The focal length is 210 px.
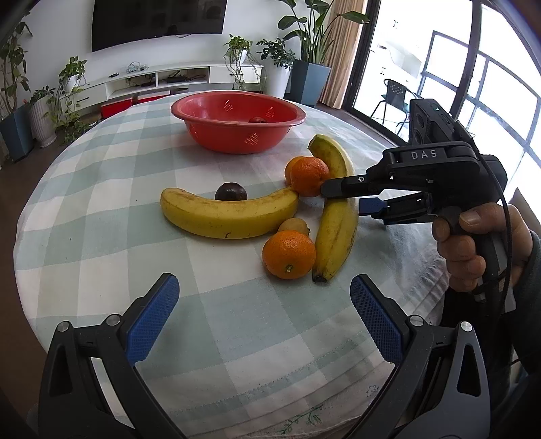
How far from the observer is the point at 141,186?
20.4 cm

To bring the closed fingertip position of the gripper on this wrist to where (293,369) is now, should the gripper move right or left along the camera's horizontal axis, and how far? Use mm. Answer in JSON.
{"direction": "right", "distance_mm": 19}

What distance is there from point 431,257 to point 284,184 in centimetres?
20.2

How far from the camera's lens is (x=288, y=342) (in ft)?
0.386

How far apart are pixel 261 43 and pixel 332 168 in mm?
2181

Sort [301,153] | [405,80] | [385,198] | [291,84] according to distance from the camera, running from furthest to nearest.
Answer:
[405,80] → [291,84] → [301,153] → [385,198]

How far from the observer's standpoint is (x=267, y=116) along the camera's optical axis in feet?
1.123

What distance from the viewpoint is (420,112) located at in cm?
14.0

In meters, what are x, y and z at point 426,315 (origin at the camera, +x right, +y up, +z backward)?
(0.150, -0.091, -0.131)

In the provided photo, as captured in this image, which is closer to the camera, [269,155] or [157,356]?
[157,356]

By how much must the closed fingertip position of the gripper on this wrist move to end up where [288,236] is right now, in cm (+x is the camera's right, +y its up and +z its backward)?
(1.7, 2.1, -1.3)

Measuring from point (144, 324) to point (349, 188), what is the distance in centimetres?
17.2

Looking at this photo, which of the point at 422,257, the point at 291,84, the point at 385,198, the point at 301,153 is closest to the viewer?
the point at 422,257

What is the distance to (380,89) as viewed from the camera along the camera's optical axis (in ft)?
6.990

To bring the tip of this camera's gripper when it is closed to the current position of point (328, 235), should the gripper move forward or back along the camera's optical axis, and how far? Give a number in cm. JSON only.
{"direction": "forward", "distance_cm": 2.9}

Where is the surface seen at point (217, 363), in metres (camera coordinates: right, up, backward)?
(-0.028, -0.090, -0.102)

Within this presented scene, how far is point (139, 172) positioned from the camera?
221 millimetres

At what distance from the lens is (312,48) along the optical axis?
1.626 meters

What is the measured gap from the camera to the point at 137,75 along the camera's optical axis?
1.252m

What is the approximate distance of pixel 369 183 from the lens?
0.509 ft

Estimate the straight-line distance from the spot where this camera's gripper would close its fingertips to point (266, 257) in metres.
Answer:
0.015

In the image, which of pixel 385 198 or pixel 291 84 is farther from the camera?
pixel 291 84

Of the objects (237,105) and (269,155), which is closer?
(269,155)

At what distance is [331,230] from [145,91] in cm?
216.7

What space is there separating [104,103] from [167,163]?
2.075 metres

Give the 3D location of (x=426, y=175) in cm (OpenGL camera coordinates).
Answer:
(12.1, 3.0, -11.9)

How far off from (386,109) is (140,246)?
10.113ft
